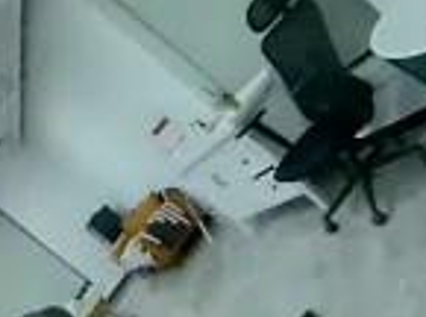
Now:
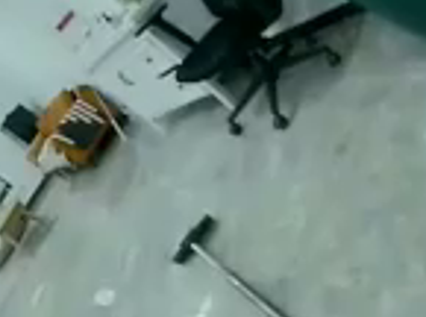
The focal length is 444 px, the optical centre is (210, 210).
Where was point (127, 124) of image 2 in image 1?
[213, 226]
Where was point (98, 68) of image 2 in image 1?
[191, 171]
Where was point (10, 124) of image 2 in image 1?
[95, 223]
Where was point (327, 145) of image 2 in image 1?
out of view
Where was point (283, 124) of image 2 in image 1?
[382, 220]
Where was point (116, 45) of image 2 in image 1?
[211, 149]
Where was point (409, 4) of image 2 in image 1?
out of view
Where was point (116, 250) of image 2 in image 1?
out of view
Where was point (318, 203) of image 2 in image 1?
out of view
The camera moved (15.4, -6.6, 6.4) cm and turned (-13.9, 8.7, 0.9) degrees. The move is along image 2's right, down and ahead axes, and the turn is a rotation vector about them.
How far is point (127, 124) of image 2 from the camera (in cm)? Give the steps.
In image 1: (213, 226)
Lens distortion: small
Without the rotation = (213, 226) rotated by (13.9, -8.7, -0.9) degrees = (144, 117)
Shift in x = 144 − 127 = 17 px
Pixels from centre = 144 − 210 = -66 px
Depth = (focal length × move right − pixels from centre × move ahead) ÷ shift = (444 × 15.4 − (-66) × 6.4) ÷ 17 = (6837.6 − (-422.4)) ÷ 17 = 7260 ÷ 17 = 427.1 cm
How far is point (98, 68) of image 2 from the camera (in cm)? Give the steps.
In image 1: (191, 171)
Lens distortion: too large to triangulate
Depth by eye ≈ 288.4 cm
